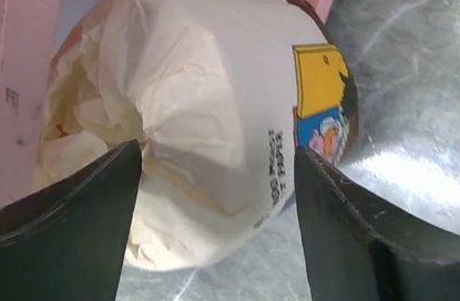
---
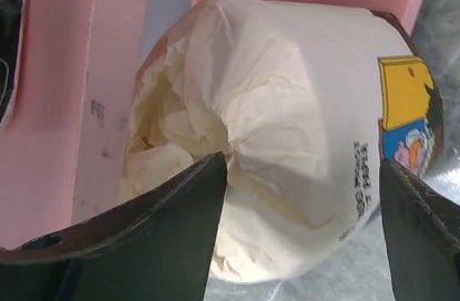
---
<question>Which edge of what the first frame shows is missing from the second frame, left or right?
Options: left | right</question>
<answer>right</answer>
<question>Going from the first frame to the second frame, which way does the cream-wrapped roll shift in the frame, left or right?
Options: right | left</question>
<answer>right</answer>
